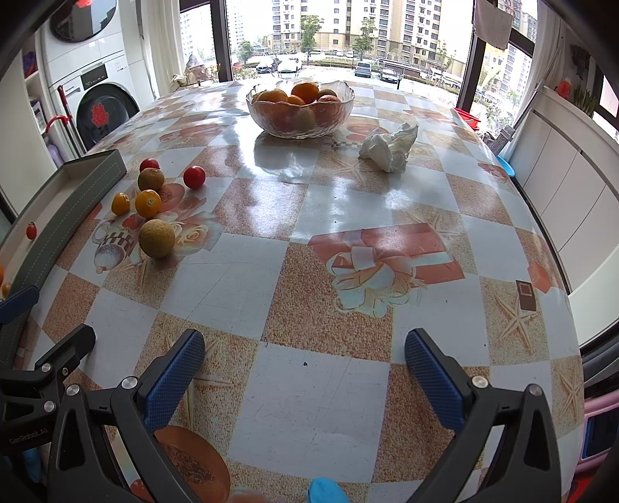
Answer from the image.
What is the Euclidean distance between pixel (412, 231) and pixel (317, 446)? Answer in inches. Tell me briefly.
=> About 5.7in.
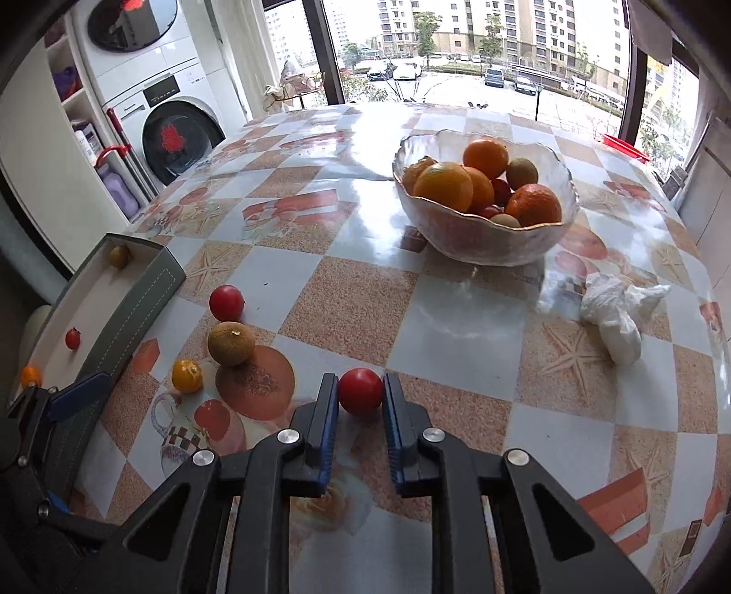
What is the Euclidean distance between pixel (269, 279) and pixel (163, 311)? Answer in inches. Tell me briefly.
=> About 3.9in.
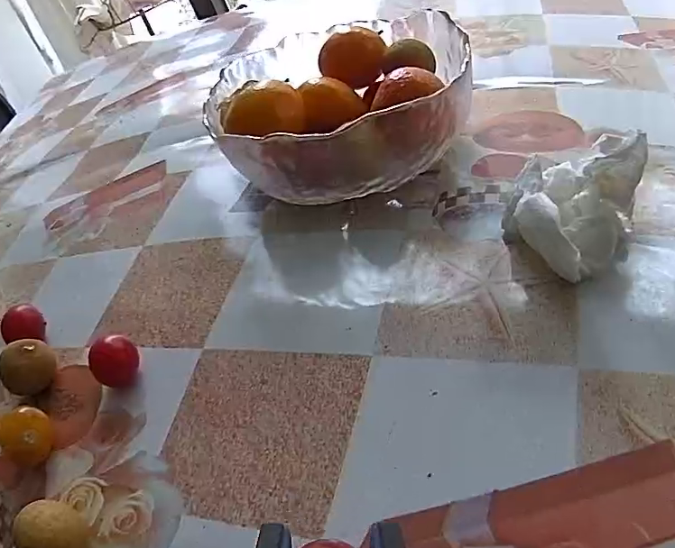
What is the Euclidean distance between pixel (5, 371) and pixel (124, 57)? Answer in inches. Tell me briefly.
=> About 19.3in.
